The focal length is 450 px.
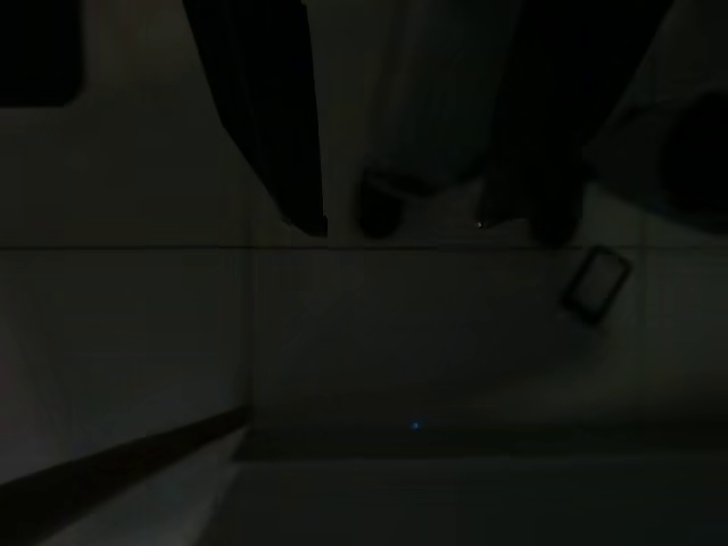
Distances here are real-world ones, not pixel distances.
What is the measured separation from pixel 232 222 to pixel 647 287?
25.03 inches

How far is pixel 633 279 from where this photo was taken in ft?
2.229

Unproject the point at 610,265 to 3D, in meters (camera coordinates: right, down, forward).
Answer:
(0.370, -0.023, 0.677)

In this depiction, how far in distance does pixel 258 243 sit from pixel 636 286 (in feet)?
1.885

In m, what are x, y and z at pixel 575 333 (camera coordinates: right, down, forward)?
(0.318, 0.081, 0.680)

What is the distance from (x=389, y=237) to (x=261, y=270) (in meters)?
0.197

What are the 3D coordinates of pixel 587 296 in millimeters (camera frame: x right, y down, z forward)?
(336, 24, 678)

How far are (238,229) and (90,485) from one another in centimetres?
39.4

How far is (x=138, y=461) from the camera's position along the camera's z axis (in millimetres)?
418

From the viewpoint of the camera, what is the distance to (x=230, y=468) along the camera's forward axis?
0.570 m

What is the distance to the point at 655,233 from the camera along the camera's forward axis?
2.222ft

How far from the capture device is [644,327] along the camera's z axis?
684 millimetres

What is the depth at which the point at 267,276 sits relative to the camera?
67.1 centimetres

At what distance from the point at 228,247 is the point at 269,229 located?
6.8cm

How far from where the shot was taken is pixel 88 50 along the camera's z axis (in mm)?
657

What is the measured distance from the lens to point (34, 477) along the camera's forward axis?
1.068 feet

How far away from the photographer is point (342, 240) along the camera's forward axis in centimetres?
66.6
